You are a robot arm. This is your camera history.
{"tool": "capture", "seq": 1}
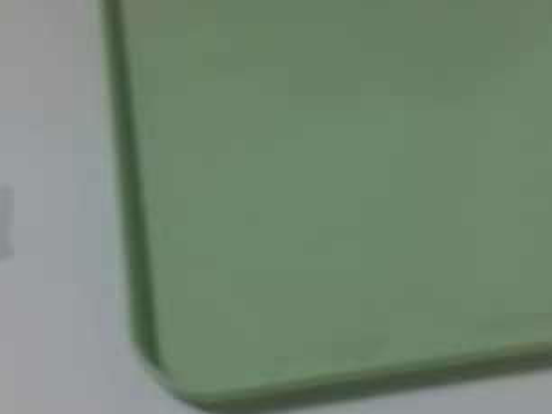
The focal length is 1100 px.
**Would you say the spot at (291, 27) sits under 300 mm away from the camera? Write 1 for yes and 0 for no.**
0

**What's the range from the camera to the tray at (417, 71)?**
502 mm

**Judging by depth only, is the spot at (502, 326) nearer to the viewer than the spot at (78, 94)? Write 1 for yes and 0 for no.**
1

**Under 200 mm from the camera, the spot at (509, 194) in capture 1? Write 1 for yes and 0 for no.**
0

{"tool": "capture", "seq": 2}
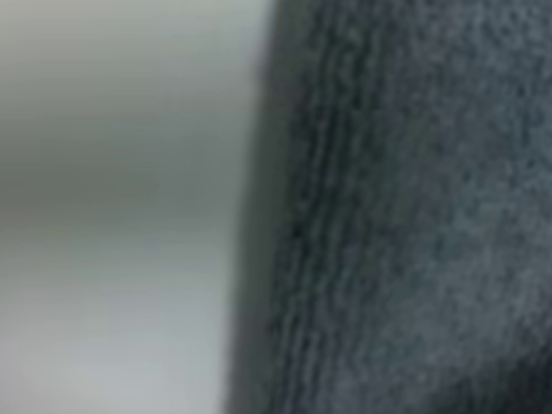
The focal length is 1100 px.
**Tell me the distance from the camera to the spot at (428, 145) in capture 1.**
476 mm

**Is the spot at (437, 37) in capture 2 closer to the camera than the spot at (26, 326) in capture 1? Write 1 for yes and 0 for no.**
1

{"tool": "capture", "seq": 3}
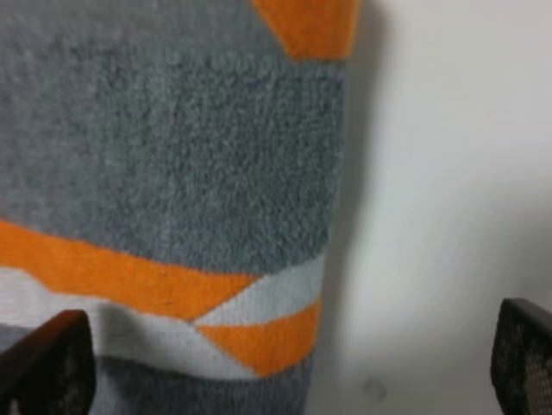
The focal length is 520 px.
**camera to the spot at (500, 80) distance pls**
133 mm

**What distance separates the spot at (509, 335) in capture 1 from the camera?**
417 mm

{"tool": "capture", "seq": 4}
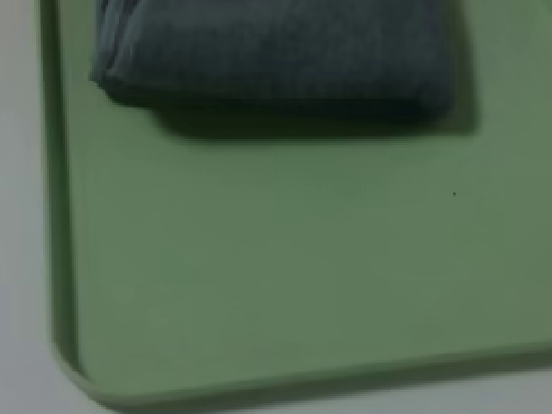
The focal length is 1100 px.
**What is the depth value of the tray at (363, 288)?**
439 mm

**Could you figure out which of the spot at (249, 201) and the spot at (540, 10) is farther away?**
The spot at (540, 10)

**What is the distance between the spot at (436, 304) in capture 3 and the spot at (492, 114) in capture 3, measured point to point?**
55 mm

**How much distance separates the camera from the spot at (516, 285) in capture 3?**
149 mm

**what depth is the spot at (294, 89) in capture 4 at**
470 mm

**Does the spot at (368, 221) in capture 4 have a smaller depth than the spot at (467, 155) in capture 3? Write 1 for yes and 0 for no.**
0

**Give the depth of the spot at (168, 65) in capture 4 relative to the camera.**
459 mm

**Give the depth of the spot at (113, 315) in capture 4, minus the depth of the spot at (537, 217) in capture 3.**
287 mm

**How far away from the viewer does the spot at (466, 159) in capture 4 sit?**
480 mm

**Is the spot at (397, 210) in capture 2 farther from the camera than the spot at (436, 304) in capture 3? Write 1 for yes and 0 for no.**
0

